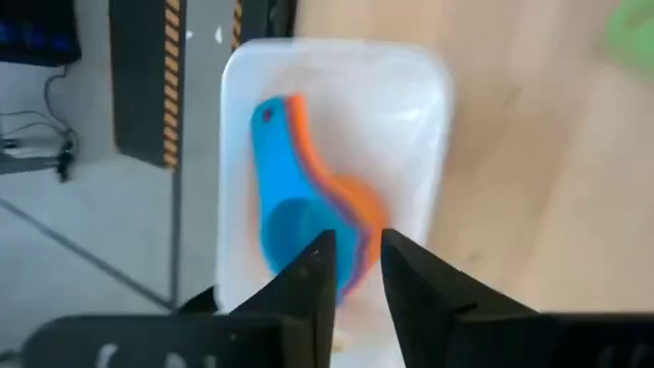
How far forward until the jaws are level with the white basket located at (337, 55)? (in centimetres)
16.9

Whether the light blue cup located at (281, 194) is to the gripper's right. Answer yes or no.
No

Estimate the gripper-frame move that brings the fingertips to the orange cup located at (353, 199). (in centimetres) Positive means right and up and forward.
0.4, -2.5, 10.2

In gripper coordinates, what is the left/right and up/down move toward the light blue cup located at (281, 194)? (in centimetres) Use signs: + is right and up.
-4.2, -2.2

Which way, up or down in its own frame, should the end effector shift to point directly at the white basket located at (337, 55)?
up

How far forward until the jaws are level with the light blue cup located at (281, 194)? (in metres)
0.102

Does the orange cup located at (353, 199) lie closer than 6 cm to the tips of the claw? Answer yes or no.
No

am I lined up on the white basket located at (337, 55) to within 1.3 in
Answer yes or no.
No

